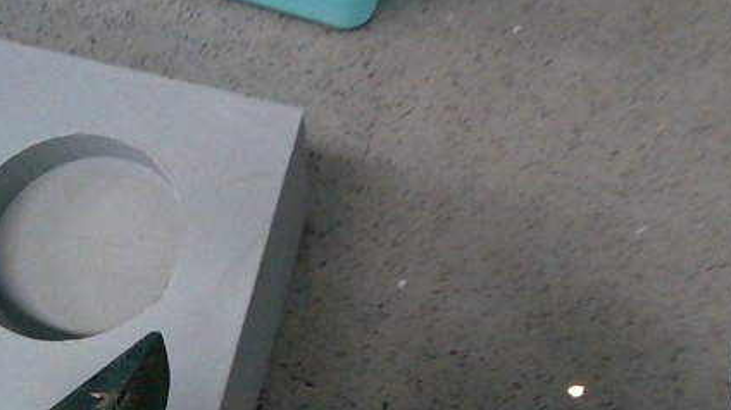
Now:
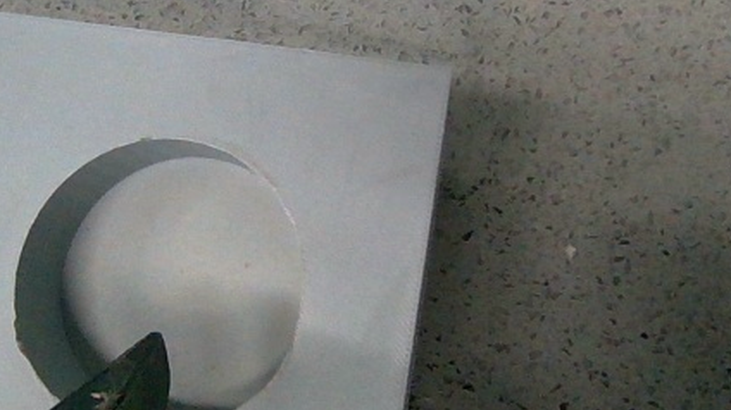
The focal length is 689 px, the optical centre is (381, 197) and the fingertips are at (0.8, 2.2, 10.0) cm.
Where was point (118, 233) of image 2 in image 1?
[45, 206]
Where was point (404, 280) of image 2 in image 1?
[250, 252]
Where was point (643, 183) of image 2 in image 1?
[462, 235]
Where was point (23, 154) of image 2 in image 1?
out of view
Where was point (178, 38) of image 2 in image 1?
[114, 69]
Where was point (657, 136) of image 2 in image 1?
[475, 202]
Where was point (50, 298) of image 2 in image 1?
out of view
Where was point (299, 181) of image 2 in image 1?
[187, 173]
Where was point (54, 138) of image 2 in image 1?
[10, 125]
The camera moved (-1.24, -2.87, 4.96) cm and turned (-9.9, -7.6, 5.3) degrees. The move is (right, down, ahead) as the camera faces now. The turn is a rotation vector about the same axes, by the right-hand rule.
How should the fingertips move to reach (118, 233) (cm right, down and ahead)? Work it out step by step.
Same point in image 1: (45, 206)
Lens distortion: small
Corrected for the turn = (45, 206) rotated by (9.9, 7.6, -5.3) degrees = (146, 114)
Shift in y = 114 - 233 = -119 px
Pixels from centre = 114 - 197 = -83 px
Depth = (focal length * move down - pixels from centre * move ahead) / shift = (689 * (-2.87) - (-83) * 4.96) / (-119) = (-1977.43 - (-411.68)) / (-119) = -1565.75 / (-119) = 13.2 cm
Right of the camera = (x - centre x) * depth / focal length = (118 - 381) * 13.2 / 689 = -5.0 cm
Down from the camera = (y - centre y) * depth / focal length = (233 - 197) * 13.2 / 689 = 0.7 cm
Offset = (right, down, depth) - fingertips = (-5.0, 0.7, 13.2) - (0.8, 2.2, 10.0) = (-5.8, -1.5, 3.2) cm
Would closing now pinch that exact spot? no
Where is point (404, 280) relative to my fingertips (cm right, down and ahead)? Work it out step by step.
Same point in image 1: (250, 252)
Lens distortion: small
Corrected for the turn = (250, 252) rotated by (9.9, 7.6, -5.3) degrees = (343, 140)
Shift in y = 140 - 280 = -140 px
Pixels from centre = 140 - 197 = -57 px
Depth = (focal length * move down - pixels from centre * move ahead) / shift = (689 * (-2.87) - (-57) * 4.96) / (-140) = (-1977.43 - (-282.72)) / (-140) = -1694.71 / (-140) = 12.1 cm
Right of the camera = (x - centre x) * depth / focal length = (404 - 381) * 12.1 / 689 = 0.4 cm
Down from the camera = (y - centre y) * depth / focal length = (280 - 197) * 12.1 / 689 = 1.5 cm
Offset = (right, down, depth) - fingertips = (0.4, 1.5, 12.1) - (0.8, 2.2, 10.0) = (-0.4, -0.7, 2.1) cm
Would closing now pinch that exact spot? no
